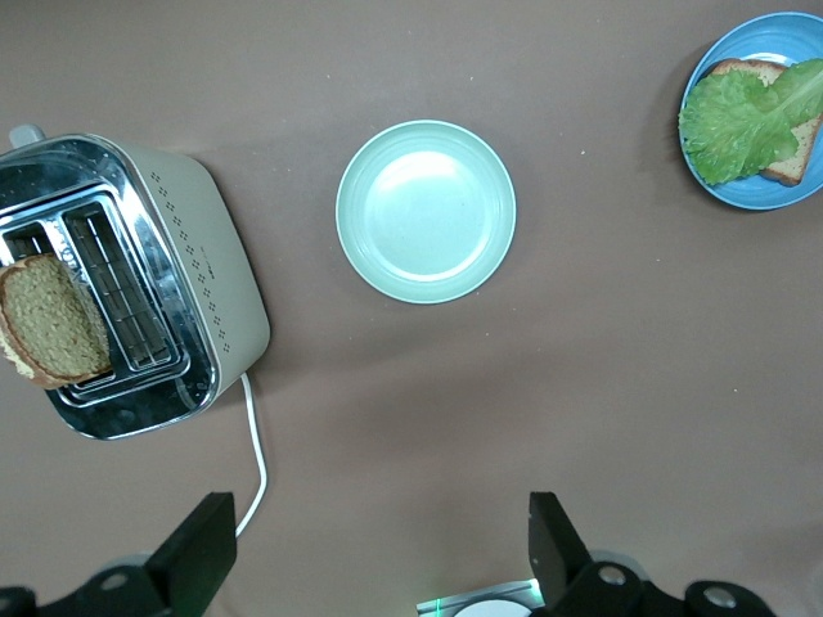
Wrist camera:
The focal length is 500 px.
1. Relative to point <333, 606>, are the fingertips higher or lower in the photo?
The fingertips are higher in the photo.
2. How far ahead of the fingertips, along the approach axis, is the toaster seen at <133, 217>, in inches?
Roughly 10 inches ahead of the tips.
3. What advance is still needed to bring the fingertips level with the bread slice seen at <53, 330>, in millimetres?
The bread slice seen at <53, 330>: 235 millimetres.
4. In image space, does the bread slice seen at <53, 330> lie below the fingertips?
No.
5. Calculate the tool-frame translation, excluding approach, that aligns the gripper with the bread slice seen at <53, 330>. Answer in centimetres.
It's 28 centimetres to the left and 3 centimetres up.
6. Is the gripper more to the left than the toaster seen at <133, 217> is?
no
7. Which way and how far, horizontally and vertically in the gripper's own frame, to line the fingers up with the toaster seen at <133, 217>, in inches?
To line the gripper up with the toaster seen at <133, 217> in its own frame, it should move 9 inches to the left and 5 inches up.
